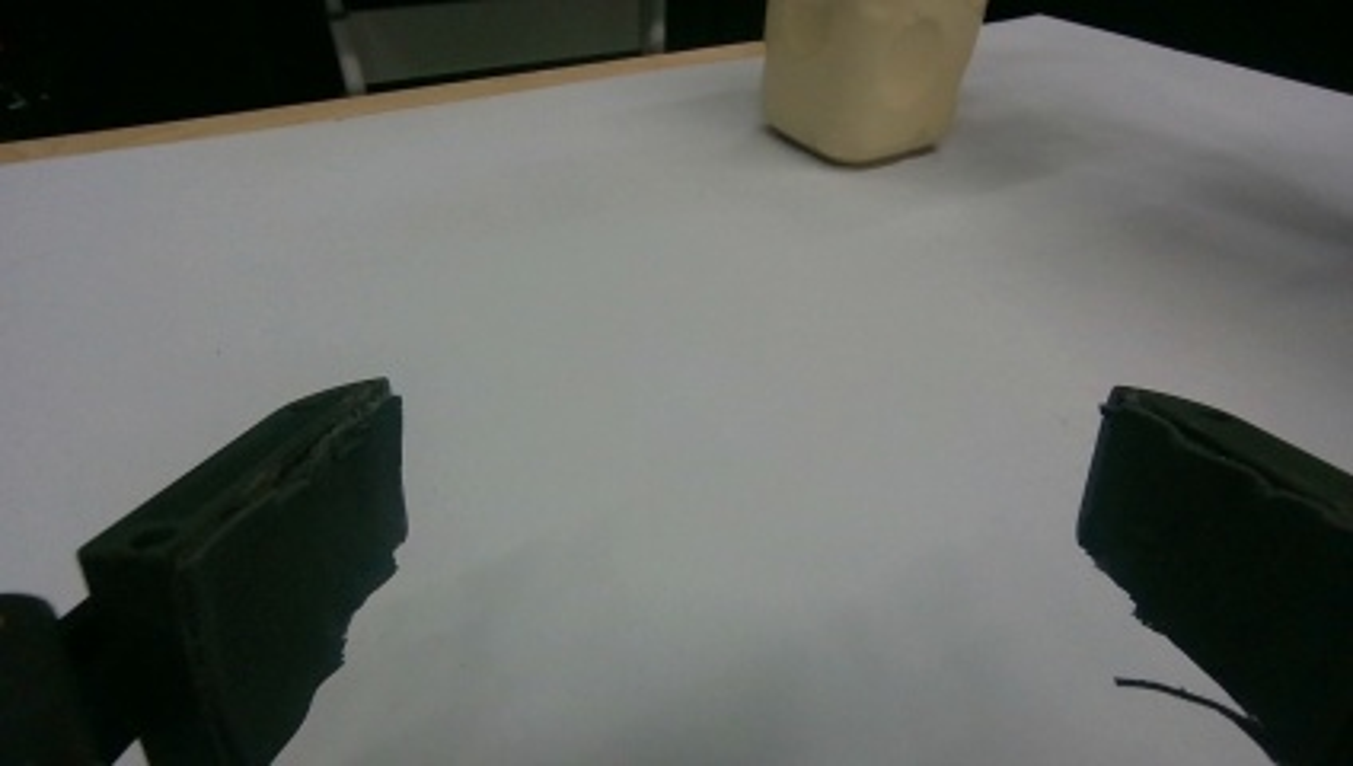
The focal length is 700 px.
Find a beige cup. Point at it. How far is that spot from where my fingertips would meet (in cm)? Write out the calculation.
Where the fingertips would meet: pixel (735, 429), depth ≈ 11.4 cm
Beige cup: pixel (866, 55), depth ≈ 30.7 cm
Ahead = object depth − fingertip depth = 30.7 − 11.4 = 19.3 cm
Right of the fingertips ≈ 7.5 cm
Down from the fingertips ≈ -15.3 cm
Straight-line distance = √(ahead² + right² + down²) = √(19.3² + 7.5² + (-15.3)²) = 25.7 cm
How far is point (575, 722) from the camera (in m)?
0.138
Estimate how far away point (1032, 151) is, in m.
0.372
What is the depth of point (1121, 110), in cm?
42.6
